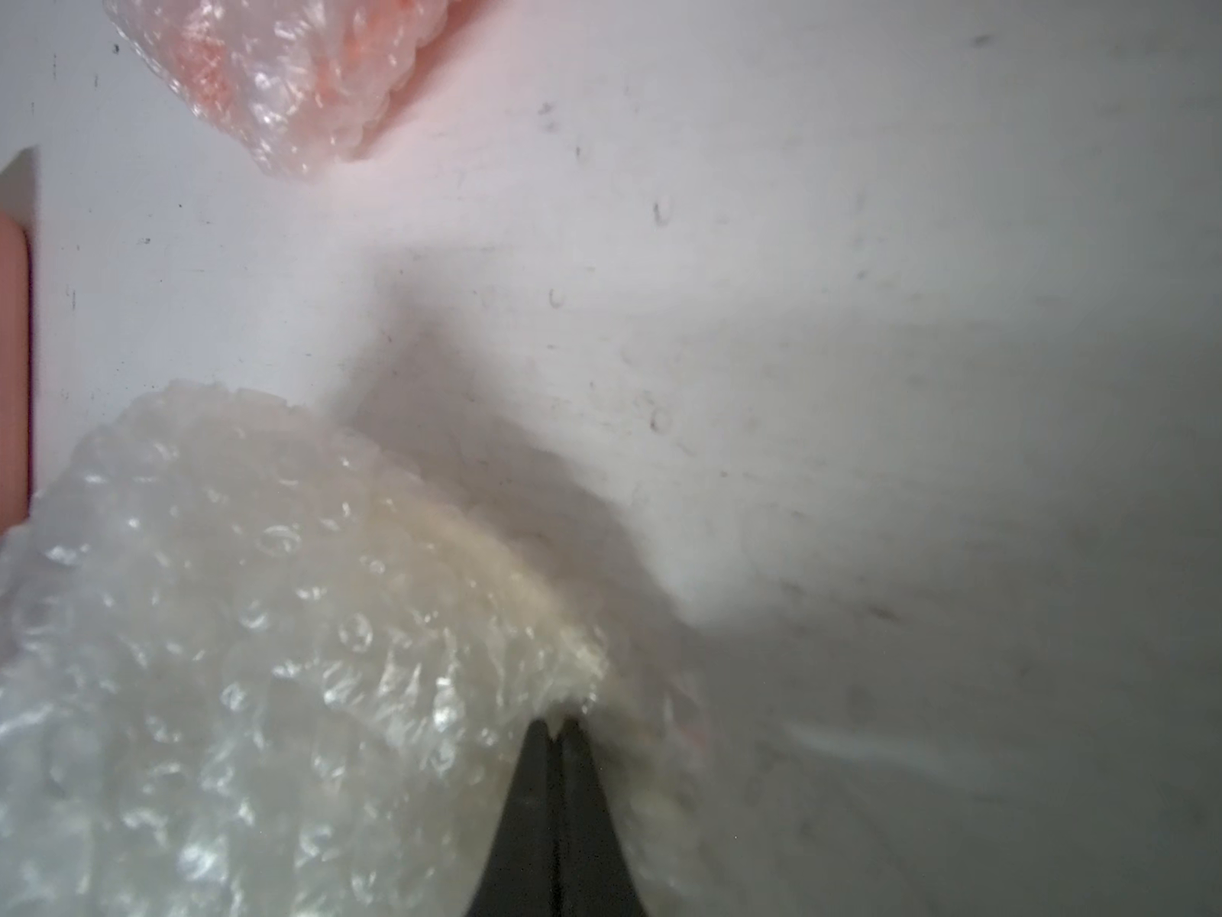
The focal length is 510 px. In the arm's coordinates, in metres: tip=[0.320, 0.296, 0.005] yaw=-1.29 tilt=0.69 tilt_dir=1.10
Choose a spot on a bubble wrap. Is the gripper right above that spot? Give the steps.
Bubble wrap: at (210, 708)
Going straight down, the gripper lands at: (575, 730)
Error right in the picture ≈ -0.043 m
Error up in the picture ≈ 0.011 m
Picture right, in the arm's axes = (cos(yaw), sin(yaw)) = (cos(-1.29), sin(-1.29)) = (0.277, -0.961)
Picture up, in the arm's axes = (-sin(yaw), cos(yaw)) = (0.961, 0.277)
Move = error right × picture right + error up × picture up = -0.043 × (0.277, -0.961) + 0.011 × (0.961, 0.277) = (-0.001, 0.044) m
New position = tip + move = (0.320, 0.296) + (-0.001, 0.044) = (0.319, 0.340) m
Length of the move = √((-0.001)² + 0.044²) = 0.044 m
Lined up (within 0.02 m)? 0.044 ≥ 0.02, so no
